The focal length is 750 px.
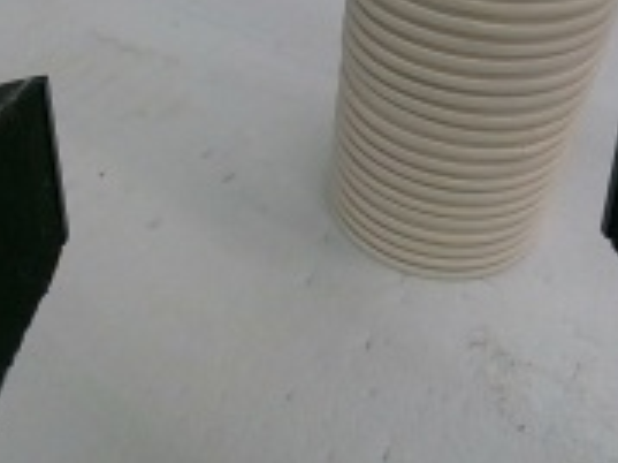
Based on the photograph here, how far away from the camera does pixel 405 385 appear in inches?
8.23

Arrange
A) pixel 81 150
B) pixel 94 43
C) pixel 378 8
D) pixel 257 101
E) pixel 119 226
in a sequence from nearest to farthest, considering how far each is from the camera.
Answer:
1. pixel 378 8
2. pixel 119 226
3. pixel 81 150
4. pixel 257 101
5. pixel 94 43

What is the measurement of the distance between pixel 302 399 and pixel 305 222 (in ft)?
0.213

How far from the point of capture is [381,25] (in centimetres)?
19.1

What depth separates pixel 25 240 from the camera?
9.7 centimetres

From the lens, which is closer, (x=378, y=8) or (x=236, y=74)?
(x=378, y=8)

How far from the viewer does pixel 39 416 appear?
19.5 cm

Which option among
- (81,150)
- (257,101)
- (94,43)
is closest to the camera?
(81,150)

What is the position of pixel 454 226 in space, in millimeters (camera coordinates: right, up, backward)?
(41, 2, -219)

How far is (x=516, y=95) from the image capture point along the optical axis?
0.617 ft

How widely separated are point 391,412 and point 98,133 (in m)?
0.148

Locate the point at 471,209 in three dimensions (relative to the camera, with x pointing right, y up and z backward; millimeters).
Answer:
(46, 7, -215)

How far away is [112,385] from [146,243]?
0.051 meters

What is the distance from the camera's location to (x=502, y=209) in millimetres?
217

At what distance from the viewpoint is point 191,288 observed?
0.744ft

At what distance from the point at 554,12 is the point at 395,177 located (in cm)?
6.4

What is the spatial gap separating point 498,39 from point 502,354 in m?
0.090

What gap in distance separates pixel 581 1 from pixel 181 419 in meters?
0.143

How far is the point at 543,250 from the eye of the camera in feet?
0.808

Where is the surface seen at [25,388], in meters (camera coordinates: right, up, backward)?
(-0.075, -0.042, -0.201)

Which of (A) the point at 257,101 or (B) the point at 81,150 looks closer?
(B) the point at 81,150

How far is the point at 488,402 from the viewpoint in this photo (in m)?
0.208

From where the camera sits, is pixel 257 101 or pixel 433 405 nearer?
pixel 433 405
